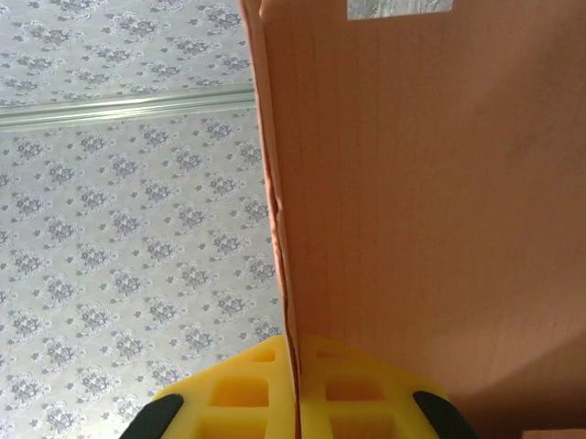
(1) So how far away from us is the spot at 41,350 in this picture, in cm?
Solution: roughly 65.6 centimetres
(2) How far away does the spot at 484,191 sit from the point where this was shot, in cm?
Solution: roughly 8.8 centimetres
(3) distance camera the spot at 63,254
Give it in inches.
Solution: roughly 27.0 inches
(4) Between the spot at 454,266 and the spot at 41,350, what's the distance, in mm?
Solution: roughly 795 millimetres
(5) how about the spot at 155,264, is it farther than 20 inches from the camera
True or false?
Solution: true
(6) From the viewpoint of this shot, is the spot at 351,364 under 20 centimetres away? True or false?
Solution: true
